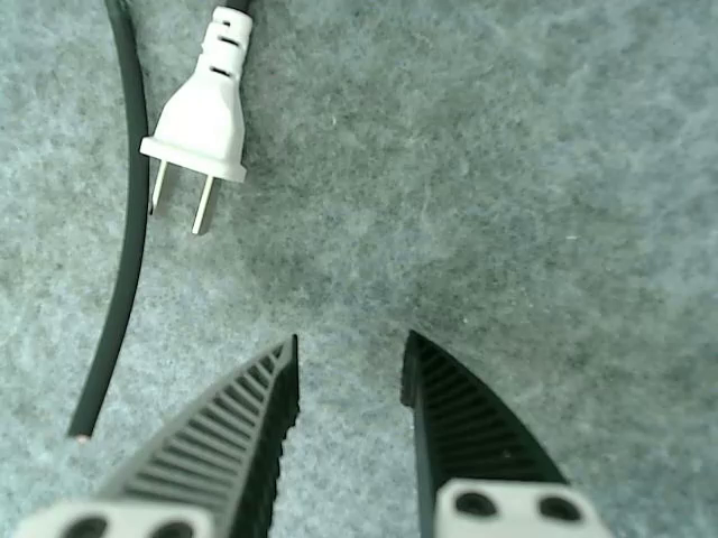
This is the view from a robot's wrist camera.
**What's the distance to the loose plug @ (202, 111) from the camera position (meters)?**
approximately 0.120 m

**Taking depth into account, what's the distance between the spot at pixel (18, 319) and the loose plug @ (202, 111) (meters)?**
approximately 0.086 m

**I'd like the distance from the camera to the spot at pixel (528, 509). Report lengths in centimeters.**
approximately 7.4 cm

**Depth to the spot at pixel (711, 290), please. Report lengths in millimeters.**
approximately 125 mm

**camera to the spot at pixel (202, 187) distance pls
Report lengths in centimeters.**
approximately 13.5 cm

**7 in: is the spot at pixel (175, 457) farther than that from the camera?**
no

